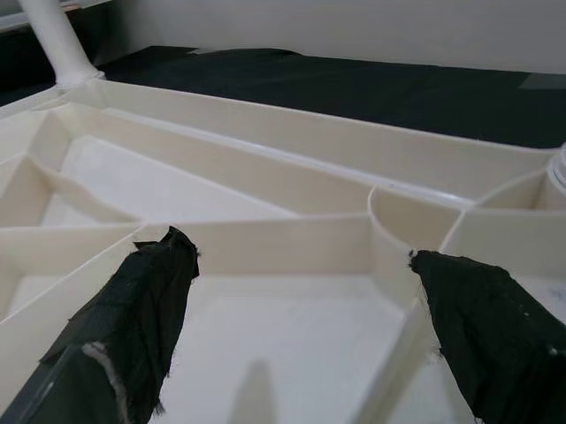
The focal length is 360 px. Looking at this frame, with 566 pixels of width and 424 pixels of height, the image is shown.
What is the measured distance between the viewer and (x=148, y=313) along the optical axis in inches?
2.74

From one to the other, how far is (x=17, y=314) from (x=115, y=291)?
0.112m

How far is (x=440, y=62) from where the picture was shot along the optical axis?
38.4cm

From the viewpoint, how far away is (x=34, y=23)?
0.369 m

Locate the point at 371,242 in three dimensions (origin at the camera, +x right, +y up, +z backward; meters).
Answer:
(0.036, -0.013, -0.153)

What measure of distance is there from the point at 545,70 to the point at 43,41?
50.4cm

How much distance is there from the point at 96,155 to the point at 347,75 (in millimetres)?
267

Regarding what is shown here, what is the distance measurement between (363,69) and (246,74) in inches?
5.59

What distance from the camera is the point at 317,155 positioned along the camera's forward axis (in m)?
0.224

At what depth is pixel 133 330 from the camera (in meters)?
0.064

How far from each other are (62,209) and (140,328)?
0.228m

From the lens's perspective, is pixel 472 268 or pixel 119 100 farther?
pixel 119 100

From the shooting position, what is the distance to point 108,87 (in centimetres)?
37.2

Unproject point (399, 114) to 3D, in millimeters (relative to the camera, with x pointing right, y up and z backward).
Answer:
(96, 83, -308)

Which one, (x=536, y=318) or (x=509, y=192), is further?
(x=509, y=192)

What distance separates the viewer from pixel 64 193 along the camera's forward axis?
0.866 feet

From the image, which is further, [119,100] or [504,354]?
[119,100]

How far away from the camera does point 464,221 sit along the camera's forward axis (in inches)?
5.43

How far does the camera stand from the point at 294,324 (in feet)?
0.478

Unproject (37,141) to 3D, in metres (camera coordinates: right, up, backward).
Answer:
(-0.215, 0.060, -0.306)

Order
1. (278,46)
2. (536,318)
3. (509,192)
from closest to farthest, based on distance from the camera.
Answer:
(536,318) < (509,192) < (278,46)

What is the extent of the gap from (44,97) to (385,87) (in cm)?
35.9

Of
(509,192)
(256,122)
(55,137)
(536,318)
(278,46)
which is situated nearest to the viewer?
(536,318)
